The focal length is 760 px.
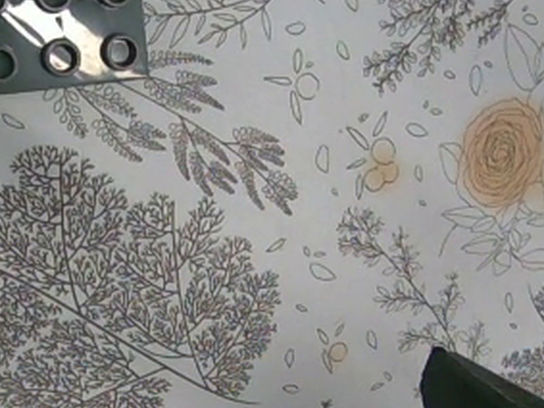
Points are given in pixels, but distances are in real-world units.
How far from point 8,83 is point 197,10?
59mm

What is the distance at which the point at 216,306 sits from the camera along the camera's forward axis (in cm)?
24.4

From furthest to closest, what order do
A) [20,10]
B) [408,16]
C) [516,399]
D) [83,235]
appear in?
[408,16] > [83,235] > [20,10] > [516,399]

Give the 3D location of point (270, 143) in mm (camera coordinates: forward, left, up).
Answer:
(240, 1, 19)

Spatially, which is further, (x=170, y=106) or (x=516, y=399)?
(x=170, y=106)

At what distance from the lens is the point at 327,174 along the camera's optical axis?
0.825 feet

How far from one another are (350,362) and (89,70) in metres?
0.14

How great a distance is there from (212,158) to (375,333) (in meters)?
0.09

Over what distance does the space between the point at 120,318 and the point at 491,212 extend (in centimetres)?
14.3

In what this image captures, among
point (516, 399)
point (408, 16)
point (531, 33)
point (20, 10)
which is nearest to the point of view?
point (516, 399)

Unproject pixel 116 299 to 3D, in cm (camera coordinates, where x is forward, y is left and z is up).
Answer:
(22.9, 4.8, -2.9)

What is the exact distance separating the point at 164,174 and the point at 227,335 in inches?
2.34

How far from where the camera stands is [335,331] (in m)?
0.27

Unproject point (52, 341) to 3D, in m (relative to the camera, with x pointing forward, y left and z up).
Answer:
(0.222, 0.067, -0.042)

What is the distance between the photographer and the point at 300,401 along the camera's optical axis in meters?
0.27

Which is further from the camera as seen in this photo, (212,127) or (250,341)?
(250,341)

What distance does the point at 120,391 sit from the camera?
235 millimetres

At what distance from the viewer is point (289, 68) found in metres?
0.24

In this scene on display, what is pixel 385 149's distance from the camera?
25.9 centimetres

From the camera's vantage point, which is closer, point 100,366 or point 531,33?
point 100,366

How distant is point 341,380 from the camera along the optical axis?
273mm

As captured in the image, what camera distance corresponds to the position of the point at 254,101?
23.5cm

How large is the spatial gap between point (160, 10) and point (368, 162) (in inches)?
3.38
